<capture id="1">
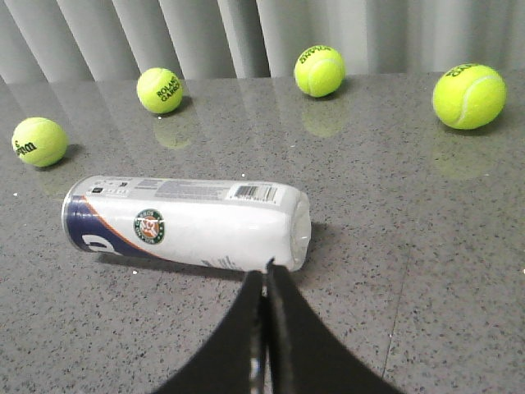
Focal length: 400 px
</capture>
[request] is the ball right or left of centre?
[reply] right
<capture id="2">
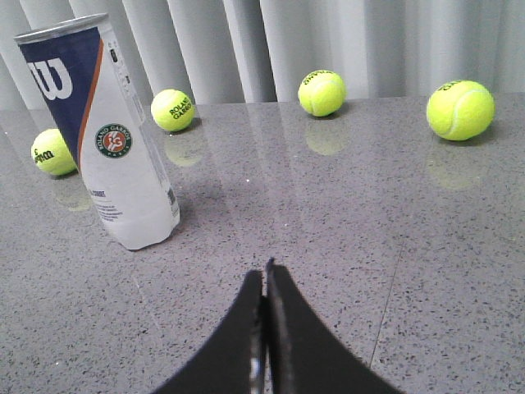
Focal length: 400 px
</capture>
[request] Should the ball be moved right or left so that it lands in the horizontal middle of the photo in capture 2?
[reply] left
